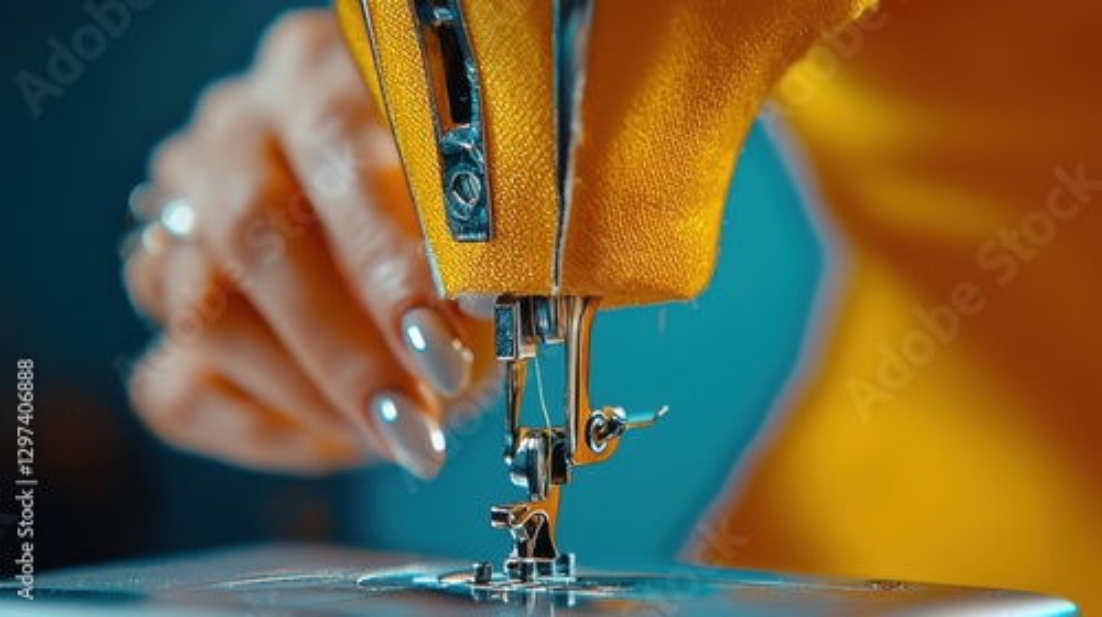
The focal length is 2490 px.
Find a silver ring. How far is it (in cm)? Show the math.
Position in the image: (157, 221)
Edges: (120, 243), (190, 206)
Size in the image = √((190 - 120)² + (243 - 206)²) = 79 px
True size ≈ 2.0 cm
Depth = focal length · true size / size in the image = 2490 · 2.0 / 79 = 63.0 cm
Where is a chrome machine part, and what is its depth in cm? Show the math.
Position in the image: (547, 441)
Edges: (541, 582), (556, 298)
Size in the image = √((556 - 541)² + (582 - 298)²) = 284 px
True size ≈ 5.3 cm
Depth = focal length · true size / size in the image = 2490 · 5.3 / 284 = 46.5 cm
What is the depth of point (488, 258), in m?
0.447
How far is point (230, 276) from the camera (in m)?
0.598
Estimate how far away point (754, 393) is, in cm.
62.6
